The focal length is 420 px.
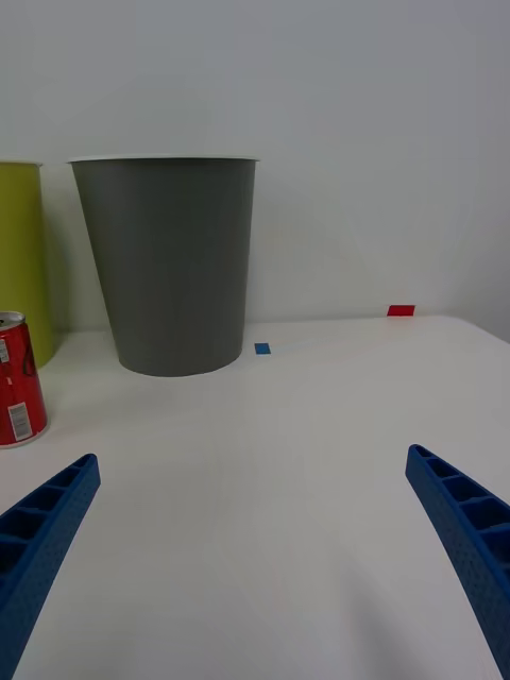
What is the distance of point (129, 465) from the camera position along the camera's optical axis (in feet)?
1.07

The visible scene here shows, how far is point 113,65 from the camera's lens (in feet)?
1.59

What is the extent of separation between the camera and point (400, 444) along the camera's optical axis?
35.0 cm

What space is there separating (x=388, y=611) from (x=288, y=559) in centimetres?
5.9

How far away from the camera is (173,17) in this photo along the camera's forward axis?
1.545 feet

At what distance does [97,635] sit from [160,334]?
289 millimetres

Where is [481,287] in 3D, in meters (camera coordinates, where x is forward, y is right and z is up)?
(0.665, 0.367, 0.086)

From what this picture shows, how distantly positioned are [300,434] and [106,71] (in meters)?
0.47

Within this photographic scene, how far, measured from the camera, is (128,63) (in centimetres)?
48.4

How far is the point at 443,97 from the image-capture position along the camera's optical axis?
54.3cm

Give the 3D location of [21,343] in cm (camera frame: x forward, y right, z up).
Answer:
(33.2, -18.6, -0.2)

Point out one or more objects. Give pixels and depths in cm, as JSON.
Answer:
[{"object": "gray bin", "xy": [171, 265], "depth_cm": 41.6}, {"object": "light green bin", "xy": [19, 254], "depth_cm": 44.0}]

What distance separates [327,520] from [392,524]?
1.64 inches

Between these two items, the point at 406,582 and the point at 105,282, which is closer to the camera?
the point at 406,582

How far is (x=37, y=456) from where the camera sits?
1.102ft

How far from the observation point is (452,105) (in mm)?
548

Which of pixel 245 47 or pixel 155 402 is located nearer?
pixel 155 402

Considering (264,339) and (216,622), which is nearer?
(216,622)
